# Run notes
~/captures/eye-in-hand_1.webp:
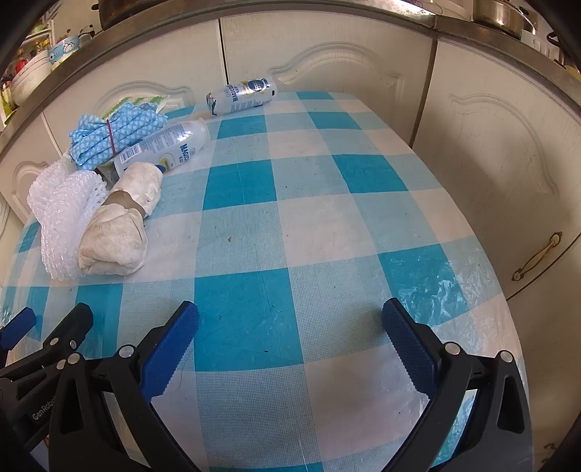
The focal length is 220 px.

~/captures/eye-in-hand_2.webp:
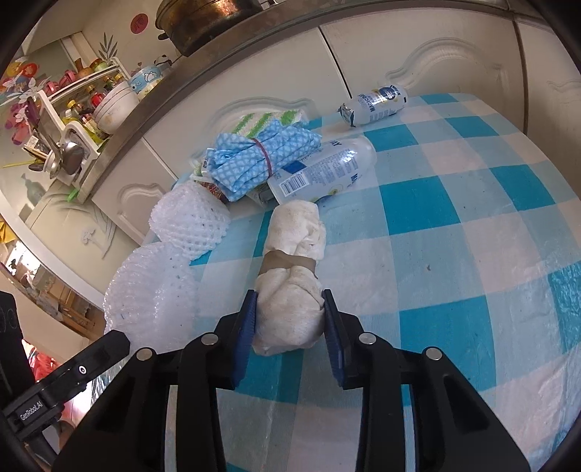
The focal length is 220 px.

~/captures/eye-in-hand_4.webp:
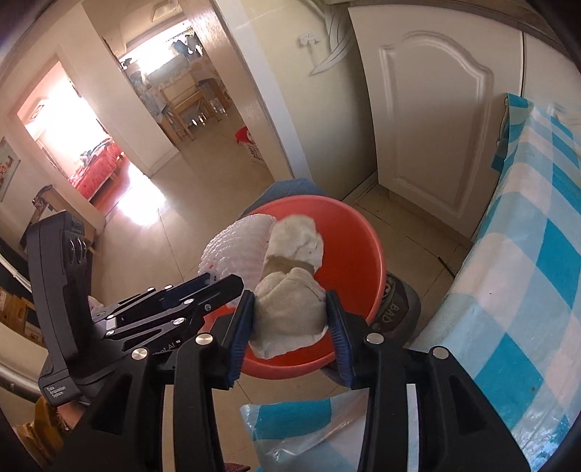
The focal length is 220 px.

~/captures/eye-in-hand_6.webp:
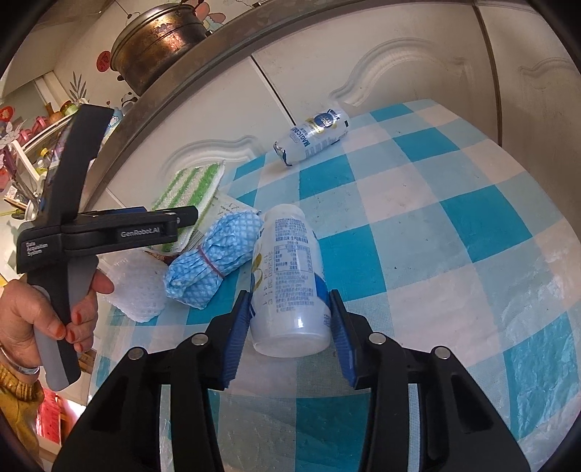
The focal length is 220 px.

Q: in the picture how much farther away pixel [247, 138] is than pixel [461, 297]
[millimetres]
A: Pixel [247, 138] sits 236 mm further back.
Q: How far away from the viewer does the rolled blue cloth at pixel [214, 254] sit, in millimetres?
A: Approximately 167 mm.
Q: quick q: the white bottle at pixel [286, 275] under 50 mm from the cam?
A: no
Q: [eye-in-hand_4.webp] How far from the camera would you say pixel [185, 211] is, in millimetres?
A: Close to 1324 mm.
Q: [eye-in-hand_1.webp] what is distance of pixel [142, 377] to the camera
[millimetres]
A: Roughly 52 mm from the viewpoint.
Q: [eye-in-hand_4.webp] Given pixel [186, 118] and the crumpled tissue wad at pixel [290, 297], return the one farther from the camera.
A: Pixel [186, 118] is the farther one.
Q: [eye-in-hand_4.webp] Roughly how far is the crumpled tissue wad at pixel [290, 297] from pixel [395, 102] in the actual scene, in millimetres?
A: Close to 581 mm.
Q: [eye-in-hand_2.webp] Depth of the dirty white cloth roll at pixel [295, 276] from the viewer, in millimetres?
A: About 117 mm.
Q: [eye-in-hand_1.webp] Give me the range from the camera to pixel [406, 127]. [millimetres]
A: Looks like 433 mm.
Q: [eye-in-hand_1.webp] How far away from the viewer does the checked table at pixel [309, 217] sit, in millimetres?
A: 151 mm or so.
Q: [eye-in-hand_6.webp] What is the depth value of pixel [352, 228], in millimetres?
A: Roughly 161 mm from the viewpoint.
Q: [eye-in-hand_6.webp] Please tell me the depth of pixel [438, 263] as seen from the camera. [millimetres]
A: Approximately 112 mm.
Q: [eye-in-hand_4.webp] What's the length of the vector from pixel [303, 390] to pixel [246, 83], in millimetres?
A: Roughly 844 mm in a straight line.
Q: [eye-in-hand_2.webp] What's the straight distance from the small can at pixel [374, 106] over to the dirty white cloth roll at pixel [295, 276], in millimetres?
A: About 238 mm.
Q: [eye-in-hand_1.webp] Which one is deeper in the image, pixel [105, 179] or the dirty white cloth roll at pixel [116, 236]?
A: Pixel [105, 179] is more distant.
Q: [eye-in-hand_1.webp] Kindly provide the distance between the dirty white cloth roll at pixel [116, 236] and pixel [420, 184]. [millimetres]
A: It's about 238 mm.
